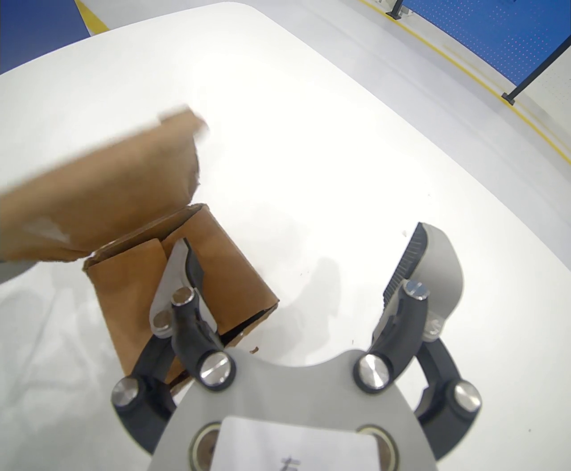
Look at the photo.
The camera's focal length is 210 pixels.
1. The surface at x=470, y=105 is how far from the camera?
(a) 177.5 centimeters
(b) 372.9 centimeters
(a)
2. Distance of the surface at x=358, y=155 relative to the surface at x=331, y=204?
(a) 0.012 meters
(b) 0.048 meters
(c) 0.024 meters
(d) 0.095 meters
(d)
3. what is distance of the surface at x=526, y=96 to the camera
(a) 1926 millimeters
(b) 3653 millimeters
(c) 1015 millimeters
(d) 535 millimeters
(a)
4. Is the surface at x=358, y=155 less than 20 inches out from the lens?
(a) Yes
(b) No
(a)
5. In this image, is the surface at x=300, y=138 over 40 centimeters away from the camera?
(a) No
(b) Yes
(a)
